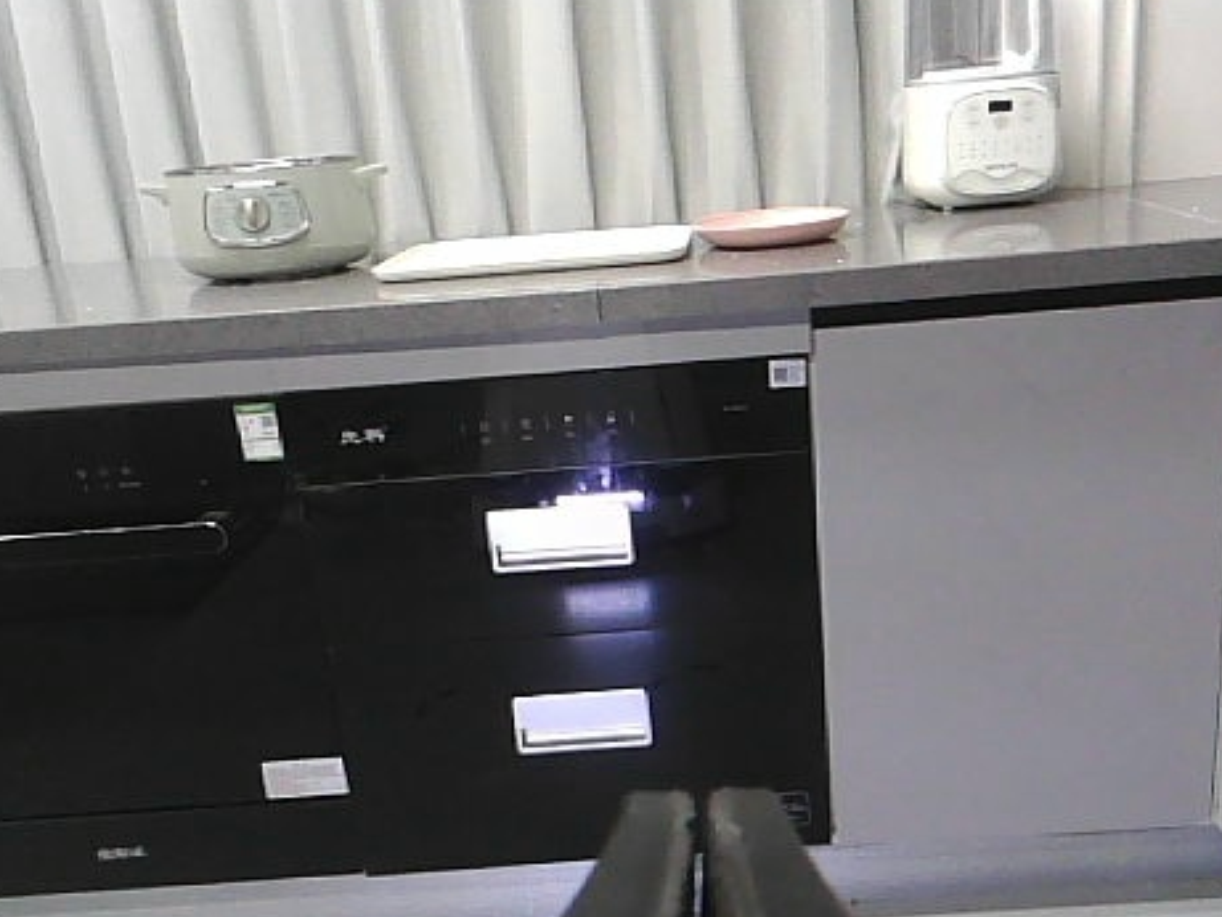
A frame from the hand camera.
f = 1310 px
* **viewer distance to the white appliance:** 1.75 meters
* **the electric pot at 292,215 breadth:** 0.14 meters
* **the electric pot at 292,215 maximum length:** 0.24 meters
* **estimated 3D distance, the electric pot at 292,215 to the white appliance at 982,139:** 0.89 meters
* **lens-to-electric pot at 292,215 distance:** 1.60 meters
